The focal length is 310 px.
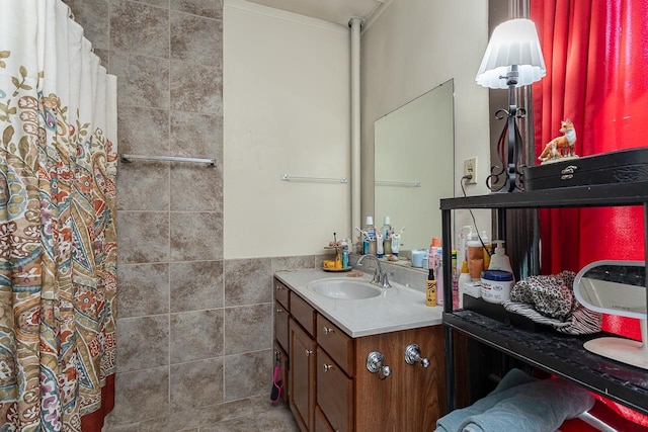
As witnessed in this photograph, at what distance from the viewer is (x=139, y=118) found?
1.74 metres

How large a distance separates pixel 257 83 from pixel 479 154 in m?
1.41

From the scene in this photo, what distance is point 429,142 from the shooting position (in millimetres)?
1540

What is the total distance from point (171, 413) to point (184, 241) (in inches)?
39.3

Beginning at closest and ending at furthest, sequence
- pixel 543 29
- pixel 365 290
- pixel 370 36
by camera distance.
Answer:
pixel 543 29 → pixel 365 290 → pixel 370 36

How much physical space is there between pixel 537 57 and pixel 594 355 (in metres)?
0.79

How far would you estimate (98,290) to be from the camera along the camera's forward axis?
55.6 inches

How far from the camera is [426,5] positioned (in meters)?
1.54

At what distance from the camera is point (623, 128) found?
30.4 inches

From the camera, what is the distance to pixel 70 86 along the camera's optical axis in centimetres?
118

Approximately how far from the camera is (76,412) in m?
1.11

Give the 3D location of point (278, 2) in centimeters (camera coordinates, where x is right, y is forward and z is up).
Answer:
(-28, 194, 135)

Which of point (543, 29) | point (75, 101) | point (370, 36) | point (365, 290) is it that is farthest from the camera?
point (370, 36)

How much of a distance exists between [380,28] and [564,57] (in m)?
1.31

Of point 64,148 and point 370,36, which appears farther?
point 370,36

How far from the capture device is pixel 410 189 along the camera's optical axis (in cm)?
168

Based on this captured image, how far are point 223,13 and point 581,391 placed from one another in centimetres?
240

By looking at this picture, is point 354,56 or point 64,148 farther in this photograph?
point 354,56

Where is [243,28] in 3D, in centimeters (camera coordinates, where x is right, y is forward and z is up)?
(-51, 194, 118)

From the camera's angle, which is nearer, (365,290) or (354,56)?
(365,290)

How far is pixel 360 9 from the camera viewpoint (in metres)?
1.99

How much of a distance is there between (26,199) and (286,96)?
4.85 feet

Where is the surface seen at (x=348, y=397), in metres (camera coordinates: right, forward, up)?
(0.08, 1.00, -0.59)
